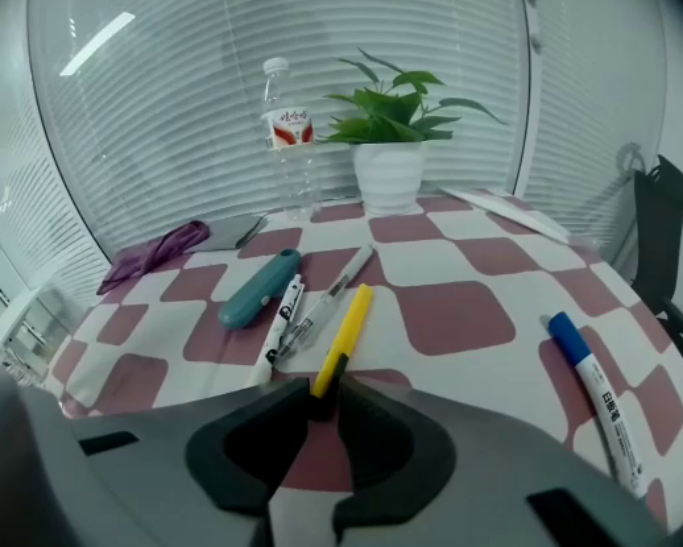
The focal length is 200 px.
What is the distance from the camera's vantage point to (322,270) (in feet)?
0.647

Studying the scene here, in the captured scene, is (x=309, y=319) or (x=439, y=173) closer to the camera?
(x=309, y=319)

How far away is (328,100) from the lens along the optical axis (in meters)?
0.277

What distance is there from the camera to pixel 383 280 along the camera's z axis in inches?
6.98

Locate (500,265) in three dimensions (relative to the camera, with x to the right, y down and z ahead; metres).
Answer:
(0.161, -0.009, 0.175)

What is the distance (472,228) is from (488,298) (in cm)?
12.7

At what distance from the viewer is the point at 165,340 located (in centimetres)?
14.0

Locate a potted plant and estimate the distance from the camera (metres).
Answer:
(390,143), 0.207 metres

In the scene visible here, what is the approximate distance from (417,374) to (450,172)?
41.1 centimetres

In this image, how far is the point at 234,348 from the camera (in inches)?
5.24

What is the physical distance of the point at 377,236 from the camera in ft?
0.781

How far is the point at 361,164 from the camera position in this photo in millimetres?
243

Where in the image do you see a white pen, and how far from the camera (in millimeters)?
[281, 328], 136 millimeters

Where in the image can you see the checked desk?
[472,314]

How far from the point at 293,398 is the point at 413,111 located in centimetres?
30.5

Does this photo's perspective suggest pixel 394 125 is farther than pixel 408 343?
Yes

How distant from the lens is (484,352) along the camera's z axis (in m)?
0.112

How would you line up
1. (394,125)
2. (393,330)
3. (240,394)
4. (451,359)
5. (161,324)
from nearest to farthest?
(240,394)
(451,359)
(393,330)
(161,324)
(394,125)

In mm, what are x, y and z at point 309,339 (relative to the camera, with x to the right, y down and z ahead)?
(-23, 47, 136)

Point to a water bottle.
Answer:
[288, 128]

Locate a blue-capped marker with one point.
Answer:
(591, 388)

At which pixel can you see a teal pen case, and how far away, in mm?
(259, 289), 157 mm

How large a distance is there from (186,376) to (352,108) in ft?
1.390
